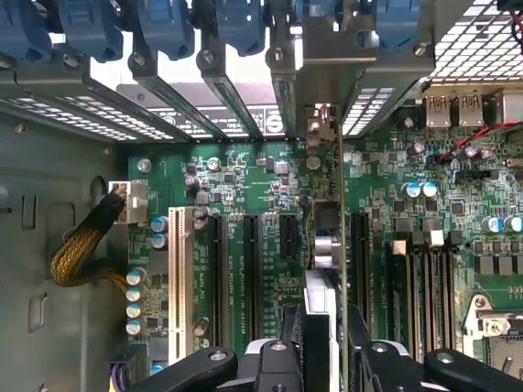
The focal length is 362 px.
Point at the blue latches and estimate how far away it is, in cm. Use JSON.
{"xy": [238, 12], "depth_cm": 9.1}
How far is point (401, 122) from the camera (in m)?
0.20
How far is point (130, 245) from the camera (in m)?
0.21
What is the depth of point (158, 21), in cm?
9.1
